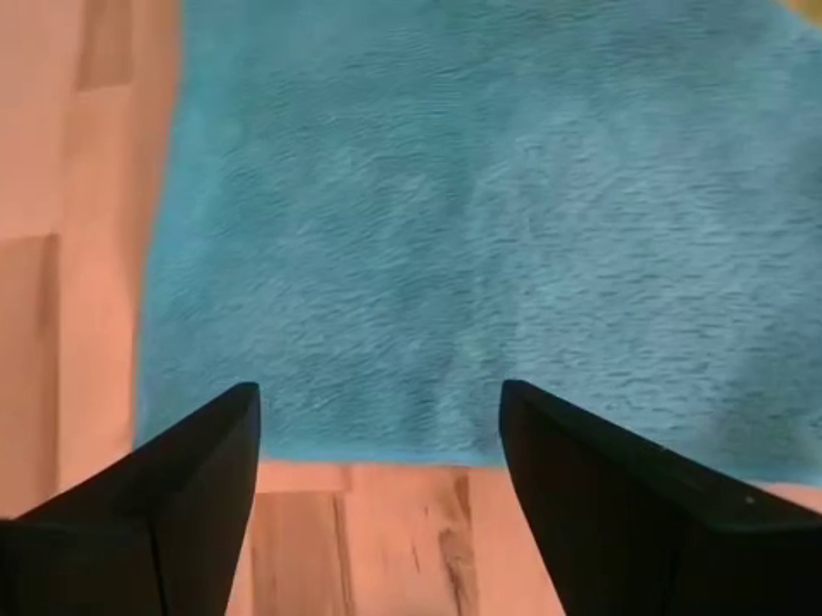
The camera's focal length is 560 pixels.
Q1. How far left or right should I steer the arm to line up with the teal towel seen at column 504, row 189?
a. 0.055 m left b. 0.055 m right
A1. b

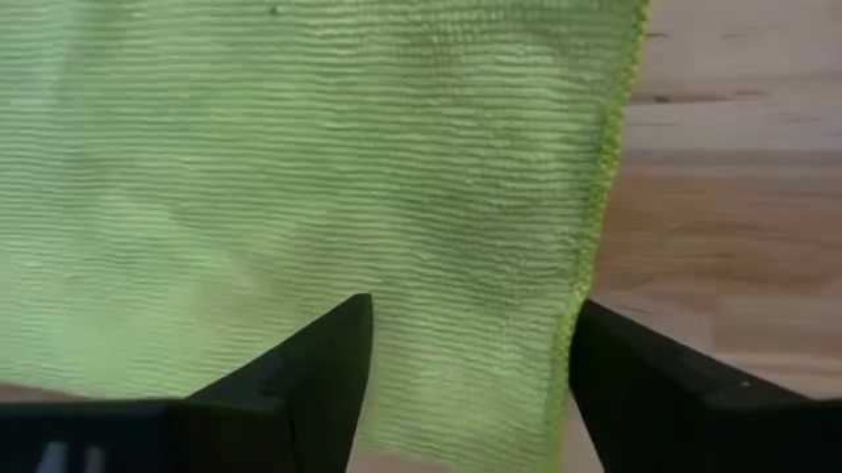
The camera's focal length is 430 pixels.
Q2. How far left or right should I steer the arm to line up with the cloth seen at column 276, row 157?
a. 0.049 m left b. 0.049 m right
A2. a

